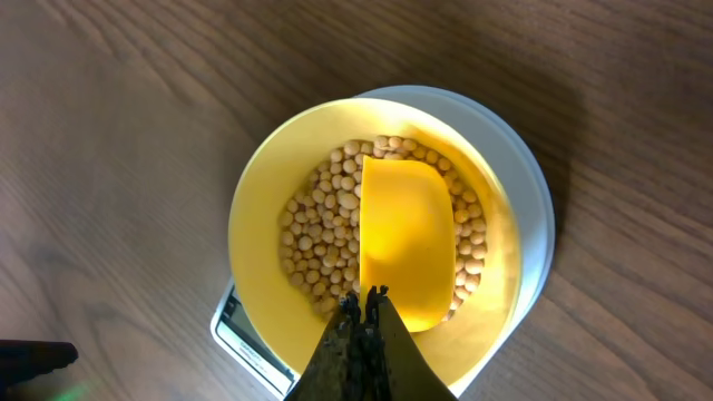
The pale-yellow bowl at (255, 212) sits 16.6 cm from the camera.
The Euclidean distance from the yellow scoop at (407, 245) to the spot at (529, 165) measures 8.8 cm.
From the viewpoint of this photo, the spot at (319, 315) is 17.8 cm away.
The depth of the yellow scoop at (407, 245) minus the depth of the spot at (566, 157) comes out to -7.6 cm.
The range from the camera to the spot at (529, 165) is 16.3 cm.
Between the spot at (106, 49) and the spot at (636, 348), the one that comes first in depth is the spot at (636, 348).
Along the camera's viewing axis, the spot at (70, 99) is 31.2 cm out.
